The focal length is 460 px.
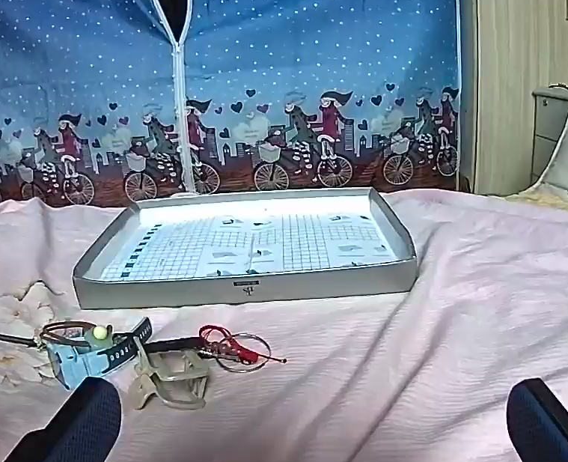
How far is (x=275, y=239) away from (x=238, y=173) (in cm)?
69.9

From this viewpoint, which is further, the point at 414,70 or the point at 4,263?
the point at 414,70

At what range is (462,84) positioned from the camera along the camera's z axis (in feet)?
4.099

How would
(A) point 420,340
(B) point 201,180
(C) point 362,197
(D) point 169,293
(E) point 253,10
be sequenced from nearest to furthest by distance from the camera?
1. (A) point 420,340
2. (D) point 169,293
3. (C) point 362,197
4. (E) point 253,10
5. (B) point 201,180

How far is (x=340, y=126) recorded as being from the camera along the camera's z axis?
120.1cm

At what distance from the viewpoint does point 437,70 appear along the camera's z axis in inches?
47.02

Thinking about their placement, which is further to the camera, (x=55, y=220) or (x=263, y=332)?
(x=55, y=220)

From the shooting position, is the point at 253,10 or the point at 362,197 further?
the point at 253,10

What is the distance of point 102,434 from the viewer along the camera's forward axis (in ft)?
0.300

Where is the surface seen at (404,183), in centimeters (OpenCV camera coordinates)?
(34.6, -14.0, 129.6)

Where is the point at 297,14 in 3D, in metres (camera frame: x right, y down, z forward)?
(0.028, -0.562, 1.104)

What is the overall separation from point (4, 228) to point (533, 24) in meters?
1.456

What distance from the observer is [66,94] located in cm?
115.8

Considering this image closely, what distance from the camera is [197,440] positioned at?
10.27 inches

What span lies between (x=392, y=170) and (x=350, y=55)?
344 millimetres

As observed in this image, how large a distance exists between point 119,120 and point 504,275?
42.26 inches

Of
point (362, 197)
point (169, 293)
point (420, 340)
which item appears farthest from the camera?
point (362, 197)

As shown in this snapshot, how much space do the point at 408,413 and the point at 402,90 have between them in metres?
1.069

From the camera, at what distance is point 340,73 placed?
115.2cm

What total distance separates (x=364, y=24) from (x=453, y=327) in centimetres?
98.1

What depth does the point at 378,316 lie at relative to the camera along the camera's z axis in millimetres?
405

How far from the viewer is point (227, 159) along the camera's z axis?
1227 millimetres

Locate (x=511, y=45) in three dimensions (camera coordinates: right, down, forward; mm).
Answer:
(679, -574, 1195)
